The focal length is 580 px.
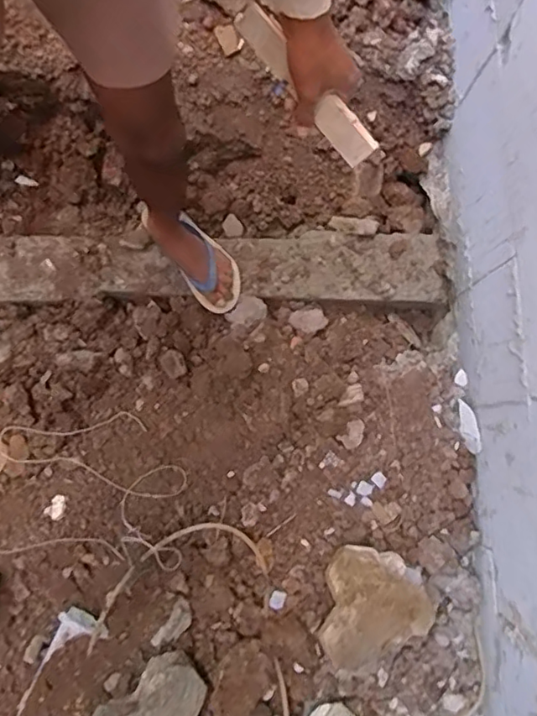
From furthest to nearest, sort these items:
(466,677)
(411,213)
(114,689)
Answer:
(411,213), (466,677), (114,689)

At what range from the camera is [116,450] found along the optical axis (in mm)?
1187

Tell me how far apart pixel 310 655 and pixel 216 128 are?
1.03 metres

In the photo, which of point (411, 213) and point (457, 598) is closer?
point (457, 598)

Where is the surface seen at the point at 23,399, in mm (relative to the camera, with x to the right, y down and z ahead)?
(-480, 80, 1187)

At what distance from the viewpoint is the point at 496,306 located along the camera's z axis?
975 millimetres

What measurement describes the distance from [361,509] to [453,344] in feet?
1.29

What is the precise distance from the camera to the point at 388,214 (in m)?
1.26

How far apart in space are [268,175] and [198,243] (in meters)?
0.22

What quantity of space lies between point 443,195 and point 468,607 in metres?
0.83

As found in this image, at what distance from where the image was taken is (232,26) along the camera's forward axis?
111.5cm

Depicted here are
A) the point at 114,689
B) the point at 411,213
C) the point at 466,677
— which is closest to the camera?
the point at 114,689

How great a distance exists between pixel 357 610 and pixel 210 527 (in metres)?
0.30

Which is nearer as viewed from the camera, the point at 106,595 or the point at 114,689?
the point at 114,689

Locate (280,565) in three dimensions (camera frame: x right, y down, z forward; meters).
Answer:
(0.025, 0.382, 1.093)

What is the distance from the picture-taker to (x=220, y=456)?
1.18 meters

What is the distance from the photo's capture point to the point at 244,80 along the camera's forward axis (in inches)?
44.59

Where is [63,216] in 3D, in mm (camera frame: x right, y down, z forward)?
(-435, -305, 1259)

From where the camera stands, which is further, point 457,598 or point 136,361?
point 136,361

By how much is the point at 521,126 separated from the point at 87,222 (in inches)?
34.17

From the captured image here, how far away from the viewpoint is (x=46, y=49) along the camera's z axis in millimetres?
1121

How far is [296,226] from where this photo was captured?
49.86 inches

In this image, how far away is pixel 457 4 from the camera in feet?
3.59
